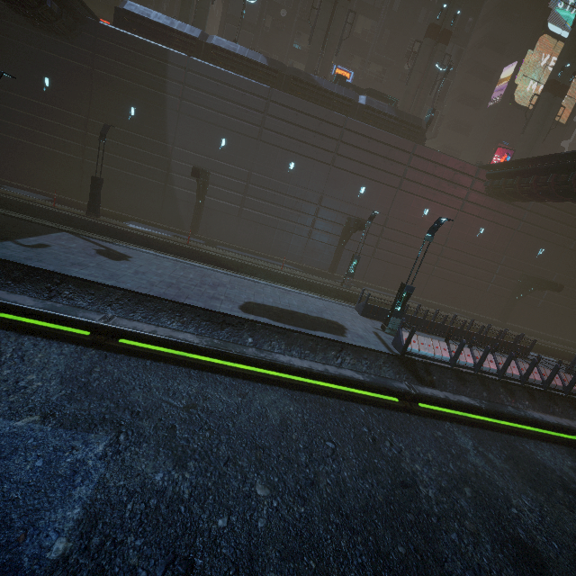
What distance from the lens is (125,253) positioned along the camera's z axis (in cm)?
1342

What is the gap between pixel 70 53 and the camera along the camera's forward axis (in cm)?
1944

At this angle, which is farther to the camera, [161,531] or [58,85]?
[58,85]

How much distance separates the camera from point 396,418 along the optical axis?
9266 mm

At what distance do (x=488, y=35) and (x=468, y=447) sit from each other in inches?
1789

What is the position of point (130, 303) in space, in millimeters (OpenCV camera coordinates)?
(-5356, 534, 9766)

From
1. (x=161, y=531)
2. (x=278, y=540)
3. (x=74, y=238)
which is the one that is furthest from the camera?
(x=74, y=238)

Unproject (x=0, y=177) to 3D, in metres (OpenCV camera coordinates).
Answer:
(-21.40, -8.21, 21.44)

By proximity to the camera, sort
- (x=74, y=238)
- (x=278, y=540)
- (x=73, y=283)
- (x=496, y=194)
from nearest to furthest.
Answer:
(x=278, y=540) → (x=73, y=283) → (x=74, y=238) → (x=496, y=194)

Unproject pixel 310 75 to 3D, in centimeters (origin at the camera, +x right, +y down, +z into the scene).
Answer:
(175, -1622, 2195)

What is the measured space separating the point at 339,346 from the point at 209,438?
6112 mm

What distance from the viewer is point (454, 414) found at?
10.2m

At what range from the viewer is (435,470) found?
7586 mm

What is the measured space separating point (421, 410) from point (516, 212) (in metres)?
24.5

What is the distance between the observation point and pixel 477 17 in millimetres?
29203

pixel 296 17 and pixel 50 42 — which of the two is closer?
pixel 50 42

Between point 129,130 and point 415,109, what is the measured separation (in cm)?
2437

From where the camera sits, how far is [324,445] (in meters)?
7.23

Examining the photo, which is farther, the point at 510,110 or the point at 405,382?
the point at 510,110

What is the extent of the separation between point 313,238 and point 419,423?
17520 millimetres

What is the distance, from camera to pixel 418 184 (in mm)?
24031

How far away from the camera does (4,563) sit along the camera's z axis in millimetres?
3672

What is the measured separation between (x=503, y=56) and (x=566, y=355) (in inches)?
1356
